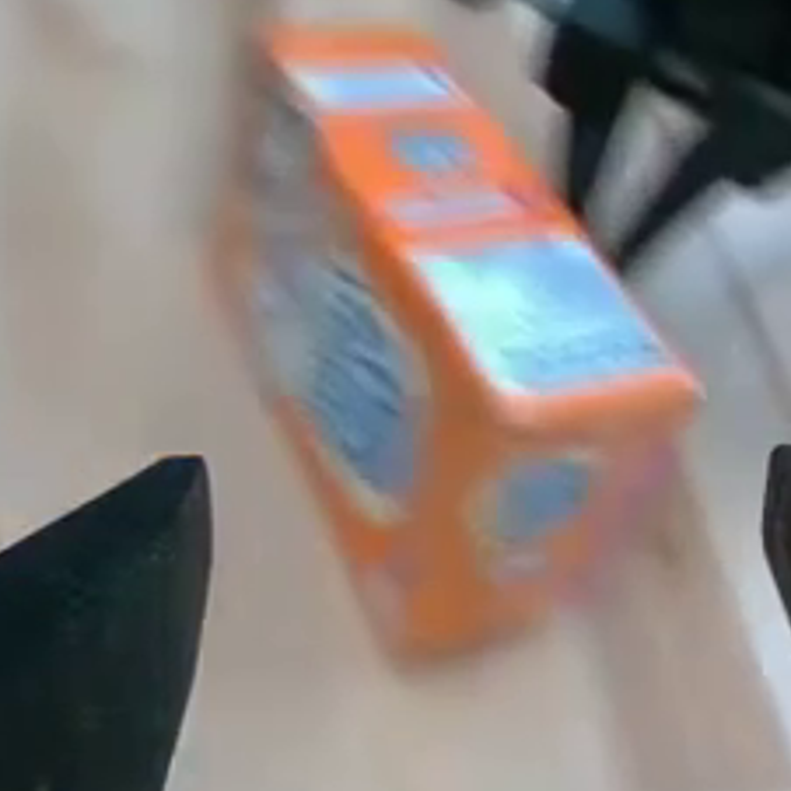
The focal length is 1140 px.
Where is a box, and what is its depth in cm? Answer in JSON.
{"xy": [442, 334], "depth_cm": 20.2}
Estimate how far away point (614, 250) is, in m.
0.292
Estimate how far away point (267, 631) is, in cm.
23.3
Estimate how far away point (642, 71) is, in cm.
27.6
